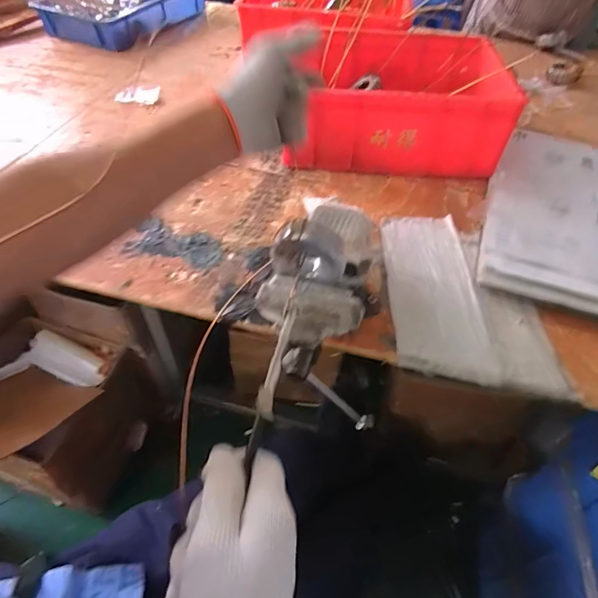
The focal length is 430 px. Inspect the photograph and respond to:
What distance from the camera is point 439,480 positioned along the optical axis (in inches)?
39.58

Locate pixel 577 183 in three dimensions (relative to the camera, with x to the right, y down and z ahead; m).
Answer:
(0.485, -0.202, 0.748)

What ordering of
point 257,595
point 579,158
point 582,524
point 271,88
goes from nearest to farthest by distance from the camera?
point 257,595
point 271,88
point 582,524
point 579,158

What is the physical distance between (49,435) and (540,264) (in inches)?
36.93

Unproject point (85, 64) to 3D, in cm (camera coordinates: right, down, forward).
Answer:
(-53.6, -58.9, 107.7)

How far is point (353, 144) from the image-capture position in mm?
750

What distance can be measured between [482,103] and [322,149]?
0.270 meters

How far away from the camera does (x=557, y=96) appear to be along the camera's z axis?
0.999 meters

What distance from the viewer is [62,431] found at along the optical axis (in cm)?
87.5

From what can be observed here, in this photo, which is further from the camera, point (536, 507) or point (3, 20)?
point (3, 20)

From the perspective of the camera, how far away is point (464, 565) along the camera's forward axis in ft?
3.132

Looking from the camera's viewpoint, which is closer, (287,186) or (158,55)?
(287,186)

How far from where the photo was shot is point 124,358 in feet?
3.304

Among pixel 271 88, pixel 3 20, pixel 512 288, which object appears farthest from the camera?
pixel 3 20

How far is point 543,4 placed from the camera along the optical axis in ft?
3.722

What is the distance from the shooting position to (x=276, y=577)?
255mm

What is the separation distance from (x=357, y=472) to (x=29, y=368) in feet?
2.757

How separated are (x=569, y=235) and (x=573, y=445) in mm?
349

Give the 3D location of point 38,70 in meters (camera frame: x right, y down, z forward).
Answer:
(-0.649, -0.570, 1.069)

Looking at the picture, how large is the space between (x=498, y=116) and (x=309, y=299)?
513 millimetres

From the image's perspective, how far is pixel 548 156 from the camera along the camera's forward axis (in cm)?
81.9

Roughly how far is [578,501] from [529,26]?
120.9cm

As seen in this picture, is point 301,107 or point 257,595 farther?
point 301,107
